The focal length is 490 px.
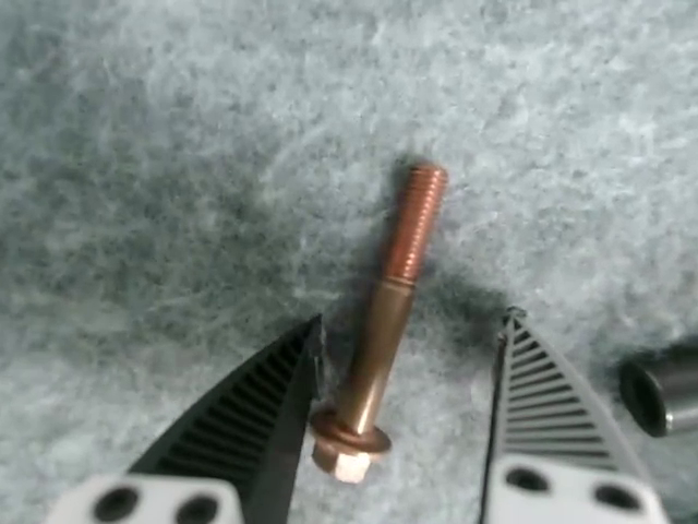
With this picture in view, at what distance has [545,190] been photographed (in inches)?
4.52

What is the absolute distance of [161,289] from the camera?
0.12 m

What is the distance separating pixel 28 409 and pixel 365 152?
10.5 cm

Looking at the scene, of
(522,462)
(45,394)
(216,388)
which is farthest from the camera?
(45,394)

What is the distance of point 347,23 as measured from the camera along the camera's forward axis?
0.362ft

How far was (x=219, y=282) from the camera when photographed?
119mm

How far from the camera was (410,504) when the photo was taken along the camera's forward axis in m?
0.13

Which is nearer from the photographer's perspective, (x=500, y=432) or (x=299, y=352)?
(x=500, y=432)

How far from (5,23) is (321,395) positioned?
0.11 meters

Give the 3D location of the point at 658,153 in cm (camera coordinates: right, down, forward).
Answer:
(7.1, -2.5, 11.4)

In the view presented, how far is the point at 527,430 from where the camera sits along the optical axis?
0.278ft

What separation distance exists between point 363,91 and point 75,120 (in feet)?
0.22

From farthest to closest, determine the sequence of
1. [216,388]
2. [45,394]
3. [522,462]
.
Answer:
[45,394]
[216,388]
[522,462]

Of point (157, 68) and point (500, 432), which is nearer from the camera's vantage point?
point (500, 432)

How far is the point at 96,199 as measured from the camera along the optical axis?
116 mm

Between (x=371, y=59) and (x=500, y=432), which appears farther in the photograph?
(x=371, y=59)

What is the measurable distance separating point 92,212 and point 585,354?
0.12 meters

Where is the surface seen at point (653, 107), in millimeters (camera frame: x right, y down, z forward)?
(70, -35, 112)

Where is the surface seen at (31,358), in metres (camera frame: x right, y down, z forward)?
(-0.078, 0.024, 0.122)

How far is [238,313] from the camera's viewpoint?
12.0 centimetres

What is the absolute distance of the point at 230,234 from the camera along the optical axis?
4.61 inches

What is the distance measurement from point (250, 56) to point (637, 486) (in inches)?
4.27

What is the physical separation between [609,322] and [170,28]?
12.3cm
